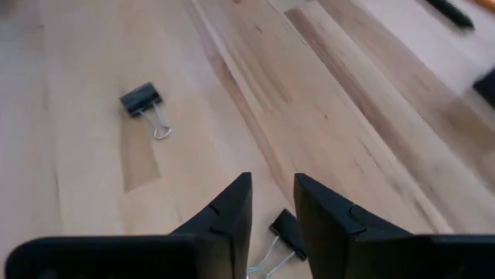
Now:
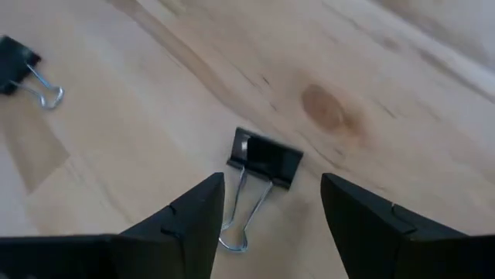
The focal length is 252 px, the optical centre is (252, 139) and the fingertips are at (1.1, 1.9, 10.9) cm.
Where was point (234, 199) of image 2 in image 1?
[265, 253]
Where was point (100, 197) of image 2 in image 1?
[172, 213]
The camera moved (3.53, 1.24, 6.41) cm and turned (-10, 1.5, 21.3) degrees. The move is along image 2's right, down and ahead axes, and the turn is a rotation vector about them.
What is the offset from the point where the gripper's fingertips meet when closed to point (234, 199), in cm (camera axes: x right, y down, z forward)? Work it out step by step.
Match in image 1: (265, 253)
Lens distortion: small
Without the rotation = (265, 253) rotated by (10, -1.5, -21.3) degrees = (288, 194)
Disparity in x = 288 - 234 = 54 px
Pixels from centre = 288 - 252 = 36 px
Depth = (focal length × move right - pixels from centre × move ahead) / disparity = (252 × 3.53 - 36 × 6.41) / 54 = (889.56 - 230.76) / 54 = 658.8 / 54 = 12.2 cm
Right of the camera = (x - centre x) × depth / focal length = (234 - 252) × 12.2 / 252 = -0.9 cm
Down from the camera = (y - centre y) × depth / focal length = (199 - 139) × 12.2 / 252 = 2.9 cm
Offset = (right, down, depth) - fingertips = (-0.9, 2.9, 12.2) - (1.1, 1.9, 10.9) = (-2.0, 1.0, 1.3) cm
Between the fingers? maybe
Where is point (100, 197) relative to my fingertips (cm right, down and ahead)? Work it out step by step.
Match in image 1: (172, 213)
Lens distortion: small
Without the rotation = (172, 213) rotated by (10, -1.5, -21.3) degrees = (192, 192)
Disparity in x = 192 - 100 = 92 px
Pixels from centre = 192 - 252 = -60 px
Depth = (focal length × move right - pixels from centre × move ahead) / disparity = (252 × 3.53 - (-60) × 6.41) / 92 = (889.56 - (-384.6)) / 92 = 1274.16 / 92 = 13.8 cm
Right of the camera = (x - centre x) × depth / focal length = (100 - 252) × 13.8 / 252 = -8.3 cm
Down from the camera = (y - centre y) × depth / focal length = (197 - 139) × 13.8 / 252 = 3.2 cm
Offset = (right, down, depth) - fingertips = (-8.3, 3.2, 13.8) - (1.1, 1.9, 10.9) = (-9.4, 1.3, 2.9) cm
Between the fingers? no
